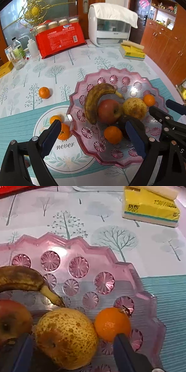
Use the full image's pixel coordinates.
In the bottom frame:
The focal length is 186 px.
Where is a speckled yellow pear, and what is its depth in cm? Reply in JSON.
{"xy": [68, 340], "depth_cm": 17.3}
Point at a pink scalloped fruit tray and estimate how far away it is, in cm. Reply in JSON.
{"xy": [134, 275], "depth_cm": 21.0}
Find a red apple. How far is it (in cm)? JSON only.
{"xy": [5, 322], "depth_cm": 19.0}
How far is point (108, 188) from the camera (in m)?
0.479
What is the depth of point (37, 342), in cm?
18.9
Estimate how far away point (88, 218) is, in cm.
39.8
